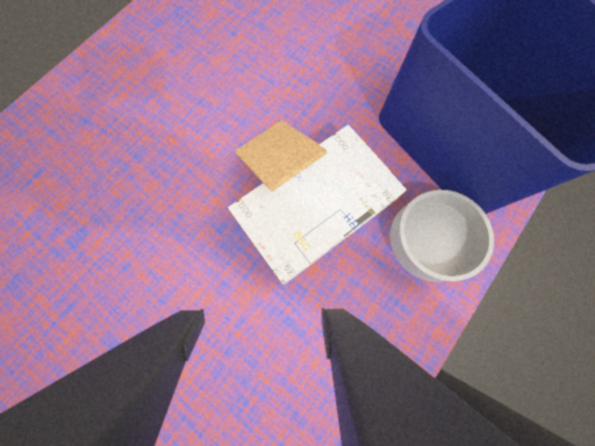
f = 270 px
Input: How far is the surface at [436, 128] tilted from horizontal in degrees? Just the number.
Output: 90
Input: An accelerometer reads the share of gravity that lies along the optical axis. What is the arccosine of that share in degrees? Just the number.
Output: 14
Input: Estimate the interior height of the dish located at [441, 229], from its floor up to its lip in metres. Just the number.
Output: 0.021
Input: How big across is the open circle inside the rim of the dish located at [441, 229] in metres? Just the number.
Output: 0.073
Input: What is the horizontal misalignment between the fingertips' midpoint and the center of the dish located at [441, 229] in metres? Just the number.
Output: 0.150
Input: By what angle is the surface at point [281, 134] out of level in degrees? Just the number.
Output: 29
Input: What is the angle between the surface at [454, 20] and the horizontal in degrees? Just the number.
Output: 90
